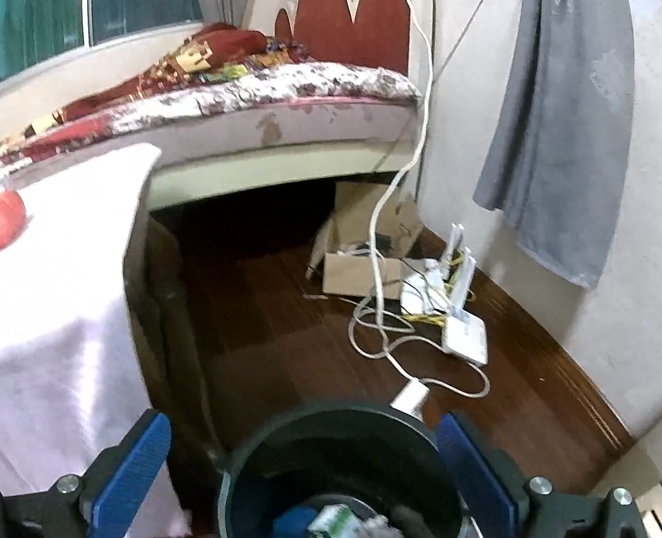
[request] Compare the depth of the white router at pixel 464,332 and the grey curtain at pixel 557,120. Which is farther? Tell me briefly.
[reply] The white router, by depth.
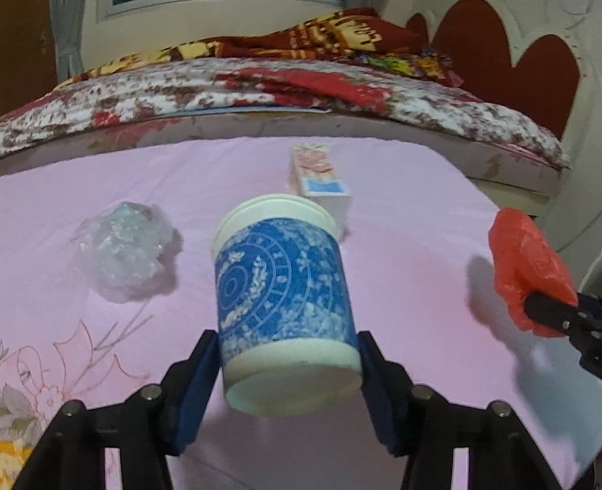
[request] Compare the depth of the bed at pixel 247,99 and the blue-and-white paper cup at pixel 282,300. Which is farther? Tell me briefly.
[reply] The bed, by depth.
